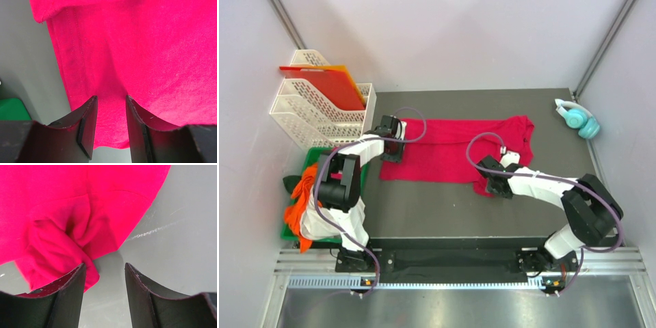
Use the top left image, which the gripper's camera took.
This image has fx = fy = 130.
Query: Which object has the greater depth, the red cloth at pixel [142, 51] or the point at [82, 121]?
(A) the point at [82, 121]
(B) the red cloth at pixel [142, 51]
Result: B
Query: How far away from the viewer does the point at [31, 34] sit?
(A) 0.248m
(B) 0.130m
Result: B
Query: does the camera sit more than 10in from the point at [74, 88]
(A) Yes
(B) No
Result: B
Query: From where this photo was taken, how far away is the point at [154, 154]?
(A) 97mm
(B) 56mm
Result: B
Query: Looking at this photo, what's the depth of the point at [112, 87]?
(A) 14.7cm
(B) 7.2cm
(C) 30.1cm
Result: A
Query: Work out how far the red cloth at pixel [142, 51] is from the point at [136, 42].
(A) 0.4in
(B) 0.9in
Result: A
